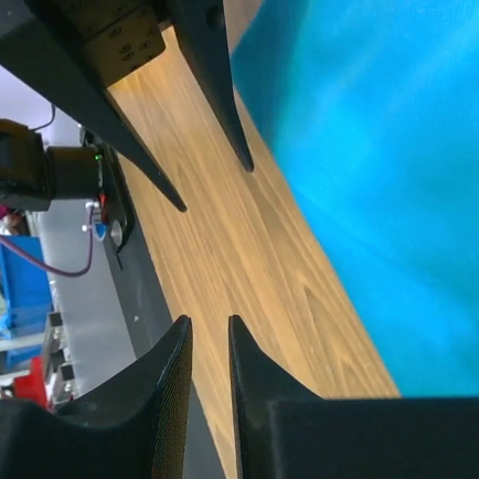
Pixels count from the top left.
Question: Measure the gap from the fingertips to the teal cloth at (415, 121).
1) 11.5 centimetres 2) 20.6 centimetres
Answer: 1

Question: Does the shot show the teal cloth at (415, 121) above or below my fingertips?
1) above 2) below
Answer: 1

